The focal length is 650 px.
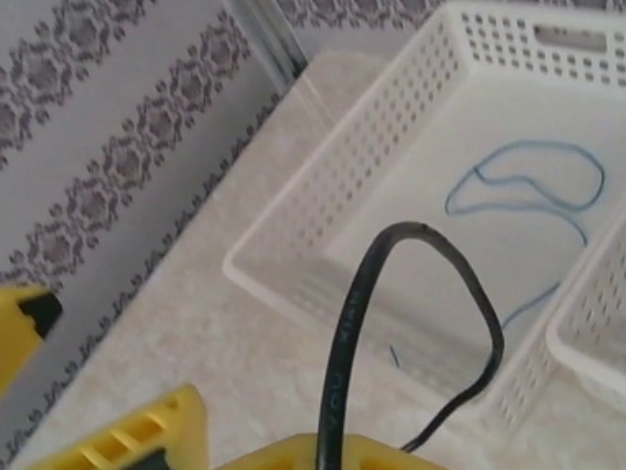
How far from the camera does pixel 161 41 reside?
0.712 meters

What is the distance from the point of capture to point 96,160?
68.6cm

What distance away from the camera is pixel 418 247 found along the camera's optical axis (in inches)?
21.71

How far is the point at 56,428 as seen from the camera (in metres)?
0.619

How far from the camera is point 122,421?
200 mm

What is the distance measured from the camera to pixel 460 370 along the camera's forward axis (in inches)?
18.48

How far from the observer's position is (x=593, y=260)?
0.385 m

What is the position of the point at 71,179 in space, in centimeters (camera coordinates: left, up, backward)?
(24.9, 5.7, -67.1)

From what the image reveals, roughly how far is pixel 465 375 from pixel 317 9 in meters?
0.468

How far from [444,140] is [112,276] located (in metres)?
0.395

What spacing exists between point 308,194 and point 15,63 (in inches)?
11.95

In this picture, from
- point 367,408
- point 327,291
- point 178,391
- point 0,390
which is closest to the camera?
point 178,391

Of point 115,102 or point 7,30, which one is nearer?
point 7,30

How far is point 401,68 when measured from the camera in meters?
0.588

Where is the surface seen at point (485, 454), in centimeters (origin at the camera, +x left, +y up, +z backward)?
(-11.5, -14.6, -42.9)

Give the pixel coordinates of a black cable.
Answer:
(337,380)

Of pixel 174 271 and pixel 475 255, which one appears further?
pixel 174 271

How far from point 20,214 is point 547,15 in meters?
0.523
